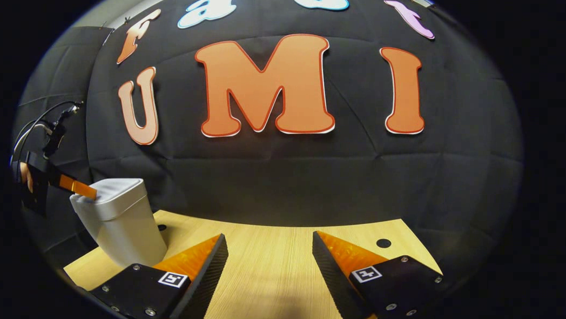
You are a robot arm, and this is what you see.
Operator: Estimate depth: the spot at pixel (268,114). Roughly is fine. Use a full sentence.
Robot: The range from the camera to the spot at pixel (268,114) is 42 cm.
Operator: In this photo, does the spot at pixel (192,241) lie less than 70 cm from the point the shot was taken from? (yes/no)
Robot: yes
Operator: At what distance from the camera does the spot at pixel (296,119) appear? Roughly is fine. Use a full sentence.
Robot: From the viewpoint of this photo, the spot at pixel (296,119) is 42 cm away.
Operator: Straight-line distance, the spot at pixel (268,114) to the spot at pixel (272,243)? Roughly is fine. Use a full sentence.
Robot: As the crow flies, the spot at pixel (268,114) to the spot at pixel (272,243) is 45 cm.
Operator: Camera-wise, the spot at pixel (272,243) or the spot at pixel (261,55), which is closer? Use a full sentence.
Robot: When the spot at pixel (272,243) and the spot at pixel (261,55) are compared by distance to the camera, the closer is the spot at pixel (261,55).
